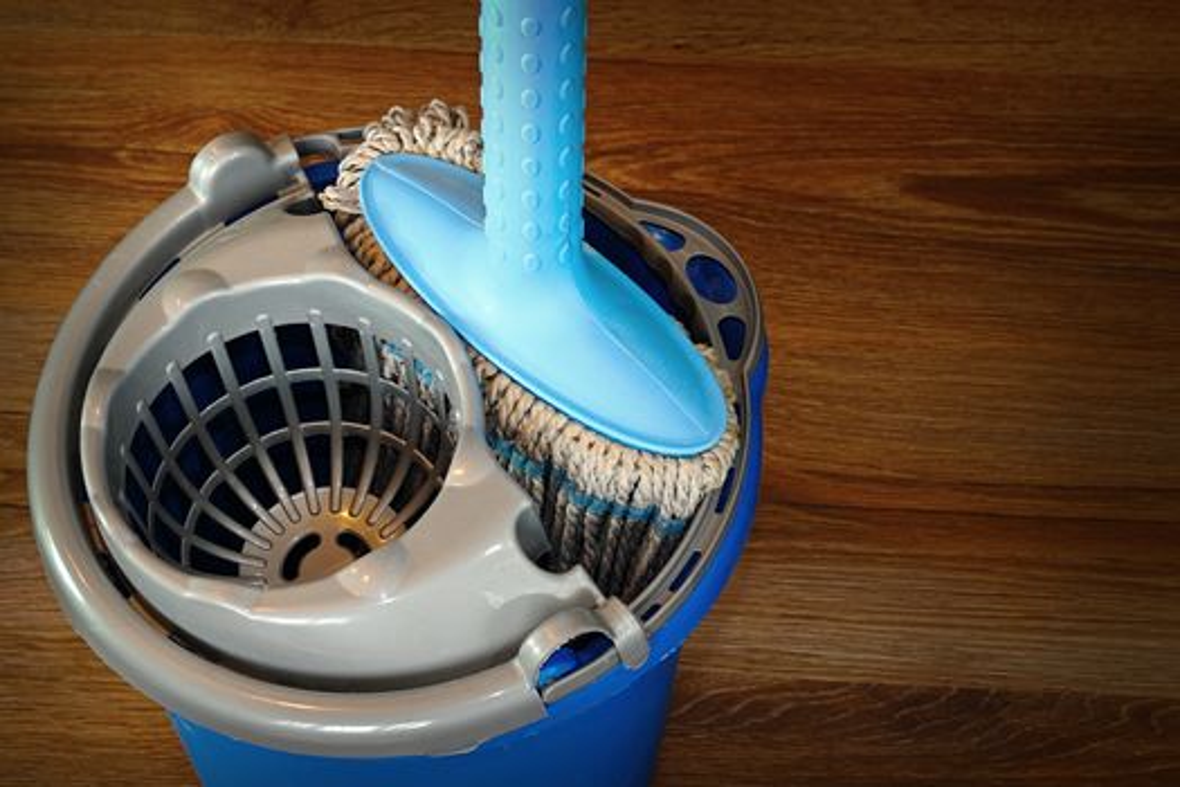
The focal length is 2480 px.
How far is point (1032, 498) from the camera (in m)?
1.275
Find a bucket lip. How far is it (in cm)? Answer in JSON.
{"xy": [124, 626], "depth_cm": 92.7}
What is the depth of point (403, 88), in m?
1.411
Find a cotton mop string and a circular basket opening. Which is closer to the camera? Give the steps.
Cotton mop string: pixel (529, 430), depth: about 98.1 cm
Circular basket opening: pixel (279, 450), depth: about 109.0 cm
Comparison: 98.1 < 109.0
Answer: cotton mop string
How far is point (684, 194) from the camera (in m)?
1.375
